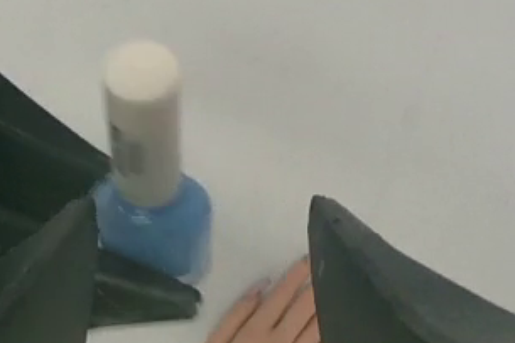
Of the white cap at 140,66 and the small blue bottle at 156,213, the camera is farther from the small blue bottle.
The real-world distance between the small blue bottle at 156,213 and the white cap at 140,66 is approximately four centimetres.
